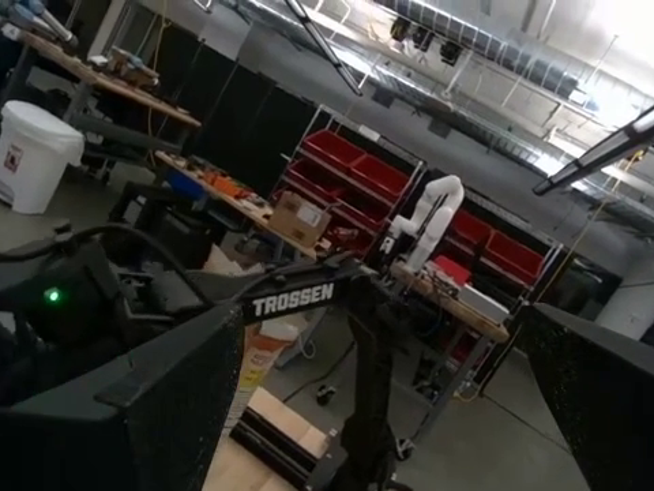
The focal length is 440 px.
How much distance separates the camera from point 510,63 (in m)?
3.658

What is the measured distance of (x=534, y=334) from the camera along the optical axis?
10.0 cm

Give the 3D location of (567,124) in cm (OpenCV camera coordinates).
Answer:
(233.6, -117.1, 414.3)

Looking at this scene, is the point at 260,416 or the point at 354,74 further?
the point at 354,74

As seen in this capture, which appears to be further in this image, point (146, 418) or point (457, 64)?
point (457, 64)

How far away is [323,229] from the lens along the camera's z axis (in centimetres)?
296.7

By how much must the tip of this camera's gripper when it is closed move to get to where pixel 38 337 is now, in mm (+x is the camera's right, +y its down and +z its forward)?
(-226, 47, 222)

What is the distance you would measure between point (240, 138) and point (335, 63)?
53.60 inches

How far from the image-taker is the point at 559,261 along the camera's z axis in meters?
4.197

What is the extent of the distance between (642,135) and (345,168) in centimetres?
265.7

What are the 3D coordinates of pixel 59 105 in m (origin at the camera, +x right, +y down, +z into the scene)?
(-1.998, -1.045, 3.400)

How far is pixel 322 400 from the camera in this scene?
2.835m

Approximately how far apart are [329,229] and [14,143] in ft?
6.854

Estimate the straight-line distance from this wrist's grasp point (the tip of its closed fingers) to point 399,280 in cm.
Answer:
257.8

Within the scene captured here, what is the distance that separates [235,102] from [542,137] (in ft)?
10.346

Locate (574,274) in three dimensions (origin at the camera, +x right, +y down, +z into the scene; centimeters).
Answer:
(271.0, 32.0, 466.1)

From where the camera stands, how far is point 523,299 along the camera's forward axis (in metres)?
4.084

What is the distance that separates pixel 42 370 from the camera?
33.7 centimetres

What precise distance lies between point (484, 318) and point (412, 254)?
56.4cm

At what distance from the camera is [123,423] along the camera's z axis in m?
0.060

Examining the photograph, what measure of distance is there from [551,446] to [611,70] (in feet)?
11.299

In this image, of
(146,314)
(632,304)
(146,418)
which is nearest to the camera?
(146,418)

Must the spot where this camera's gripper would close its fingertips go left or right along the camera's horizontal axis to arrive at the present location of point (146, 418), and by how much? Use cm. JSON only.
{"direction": "left", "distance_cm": 4.3}

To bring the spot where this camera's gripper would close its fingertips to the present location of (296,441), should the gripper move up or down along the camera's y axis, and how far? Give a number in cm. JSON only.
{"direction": "down", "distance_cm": 34.1}

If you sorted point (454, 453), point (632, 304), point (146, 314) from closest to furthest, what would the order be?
1. point (146, 314)
2. point (454, 453)
3. point (632, 304)

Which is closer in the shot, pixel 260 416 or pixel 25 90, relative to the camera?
pixel 260 416

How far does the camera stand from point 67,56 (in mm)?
3280
